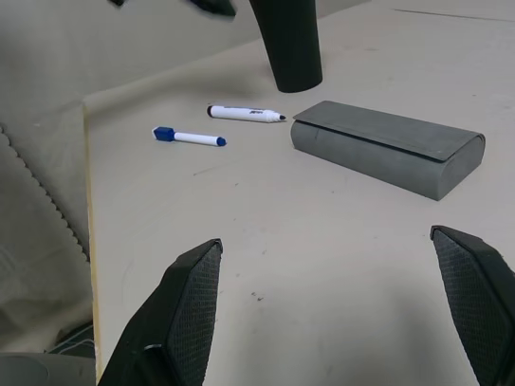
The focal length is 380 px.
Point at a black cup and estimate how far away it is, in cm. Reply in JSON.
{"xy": [287, 21], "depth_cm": 37.3}
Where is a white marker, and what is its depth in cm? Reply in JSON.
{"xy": [251, 114], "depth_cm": 38.3}
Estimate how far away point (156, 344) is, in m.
0.079
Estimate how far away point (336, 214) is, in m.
0.249
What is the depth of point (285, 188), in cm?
28.3
